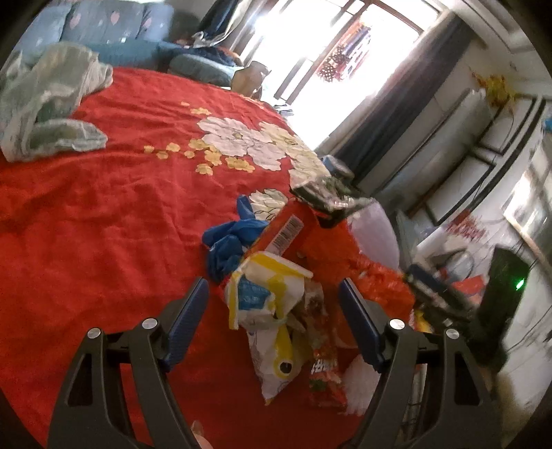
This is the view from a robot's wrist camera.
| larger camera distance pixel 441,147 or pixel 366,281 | pixel 441,147 |
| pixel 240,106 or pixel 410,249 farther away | pixel 410,249 |
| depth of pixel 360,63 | 2006 mm |
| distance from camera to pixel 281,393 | 119 mm |
